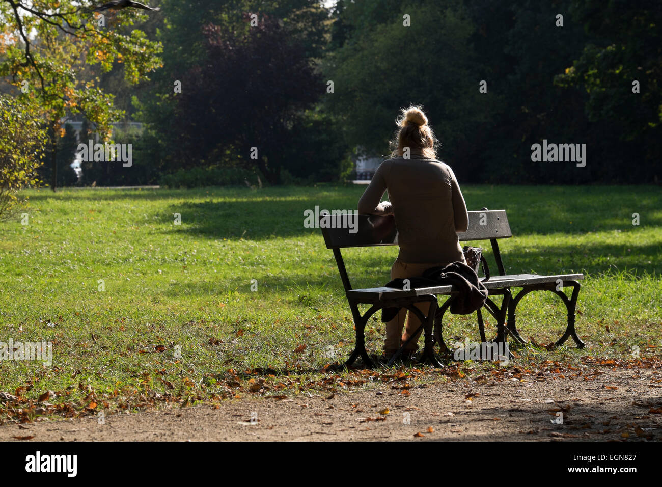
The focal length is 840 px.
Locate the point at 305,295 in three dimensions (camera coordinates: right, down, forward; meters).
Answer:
(-0.32, 0.65, 10.55)

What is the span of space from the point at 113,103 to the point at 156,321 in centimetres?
6091

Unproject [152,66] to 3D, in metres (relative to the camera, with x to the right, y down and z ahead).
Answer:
(-3.98, -3.92, 18.59)

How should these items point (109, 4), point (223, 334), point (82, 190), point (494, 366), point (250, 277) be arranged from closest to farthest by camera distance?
point (494, 366) < point (223, 334) < point (109, 4) < point (250, 277) < point (82, 190)

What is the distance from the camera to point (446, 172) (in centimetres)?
671

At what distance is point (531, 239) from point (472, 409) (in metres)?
13.0

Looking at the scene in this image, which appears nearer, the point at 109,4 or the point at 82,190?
the point at 109,4

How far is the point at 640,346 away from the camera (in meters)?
7.69

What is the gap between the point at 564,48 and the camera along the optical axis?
41750 millimetres

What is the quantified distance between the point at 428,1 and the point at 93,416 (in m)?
42.9

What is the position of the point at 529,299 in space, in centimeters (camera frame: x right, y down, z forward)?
(244, 69, 1027)

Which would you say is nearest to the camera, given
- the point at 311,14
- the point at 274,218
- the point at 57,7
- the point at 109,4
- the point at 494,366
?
the point at 494,366

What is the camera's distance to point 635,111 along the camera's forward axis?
22.1m

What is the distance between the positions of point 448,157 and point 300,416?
41239 mm

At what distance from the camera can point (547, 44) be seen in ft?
138

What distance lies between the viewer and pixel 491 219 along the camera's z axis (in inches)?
320

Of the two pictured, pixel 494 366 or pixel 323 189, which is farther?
pixel 323 189

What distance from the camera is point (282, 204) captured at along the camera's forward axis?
26609 mm

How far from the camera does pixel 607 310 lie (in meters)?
9.47

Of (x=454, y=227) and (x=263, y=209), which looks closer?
(x=454, y=227)

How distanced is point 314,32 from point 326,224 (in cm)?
5182

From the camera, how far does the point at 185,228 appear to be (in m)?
19.6

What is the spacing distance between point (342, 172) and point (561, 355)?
143ft
